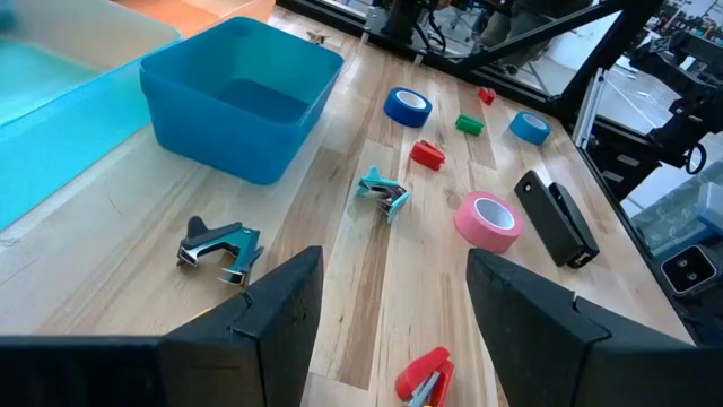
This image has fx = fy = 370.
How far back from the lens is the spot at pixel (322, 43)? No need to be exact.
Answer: About 61 cm
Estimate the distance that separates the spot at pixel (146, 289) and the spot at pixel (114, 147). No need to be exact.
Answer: About 14 cm
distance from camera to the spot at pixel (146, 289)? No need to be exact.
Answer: About 22 cm
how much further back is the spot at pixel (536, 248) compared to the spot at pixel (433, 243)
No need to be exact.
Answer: About 5 cm
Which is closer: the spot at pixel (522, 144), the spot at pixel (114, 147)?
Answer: The spot at pixel (114, 147)
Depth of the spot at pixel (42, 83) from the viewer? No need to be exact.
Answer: About 32 cm
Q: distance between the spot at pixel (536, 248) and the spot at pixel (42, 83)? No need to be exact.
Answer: About 49 cm
